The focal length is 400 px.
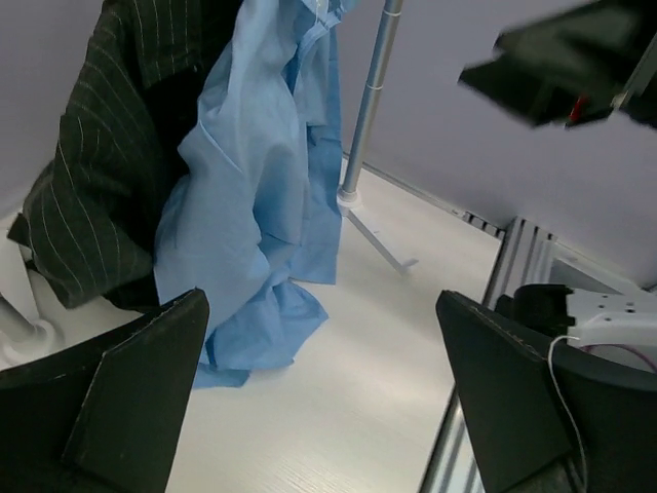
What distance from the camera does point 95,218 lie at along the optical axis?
226 millimetres

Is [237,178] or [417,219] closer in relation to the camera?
[237,178]

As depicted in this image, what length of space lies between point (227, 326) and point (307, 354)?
0.124 metres

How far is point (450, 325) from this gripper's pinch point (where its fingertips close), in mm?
45

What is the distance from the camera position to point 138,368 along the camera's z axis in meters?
0.095

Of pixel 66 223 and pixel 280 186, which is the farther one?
pixel 280 186

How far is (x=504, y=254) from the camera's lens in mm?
752

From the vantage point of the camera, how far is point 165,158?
286 millimetres

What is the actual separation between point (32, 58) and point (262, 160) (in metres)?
0.493

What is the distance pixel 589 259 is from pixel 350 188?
19.88 inches

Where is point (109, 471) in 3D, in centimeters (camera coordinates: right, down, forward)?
(-4.6, 4.6, 8.3)

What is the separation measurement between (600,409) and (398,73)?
0.756m

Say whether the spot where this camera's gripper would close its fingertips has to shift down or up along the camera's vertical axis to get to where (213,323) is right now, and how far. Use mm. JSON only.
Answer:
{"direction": "down", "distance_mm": 54}

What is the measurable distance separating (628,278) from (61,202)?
0.929 m

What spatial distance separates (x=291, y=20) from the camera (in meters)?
0.273

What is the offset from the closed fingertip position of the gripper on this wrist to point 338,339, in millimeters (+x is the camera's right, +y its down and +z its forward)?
(14, 112, 440)

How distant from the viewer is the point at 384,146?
85.5 centimetres

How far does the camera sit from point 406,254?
0.680 m

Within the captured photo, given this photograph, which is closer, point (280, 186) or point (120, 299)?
point (280, 186)

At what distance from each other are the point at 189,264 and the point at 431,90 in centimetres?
58.4

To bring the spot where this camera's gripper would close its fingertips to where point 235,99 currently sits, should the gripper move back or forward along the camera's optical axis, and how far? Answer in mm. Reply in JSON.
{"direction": "forward", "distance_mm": 74}

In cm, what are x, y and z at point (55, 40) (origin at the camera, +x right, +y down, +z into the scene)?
(-38.2, -29.3, 55.2)

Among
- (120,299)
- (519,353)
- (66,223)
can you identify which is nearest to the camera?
(519,353)

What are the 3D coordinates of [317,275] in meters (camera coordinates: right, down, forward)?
(-0.020, 0.041, 0.643)

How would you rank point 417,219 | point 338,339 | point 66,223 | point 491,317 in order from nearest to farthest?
1. point 491,317
2. point 66,223
3. point 338,339
4. point 417,219

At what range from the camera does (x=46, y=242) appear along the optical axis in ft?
0.736

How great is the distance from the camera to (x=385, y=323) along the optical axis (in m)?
0.620
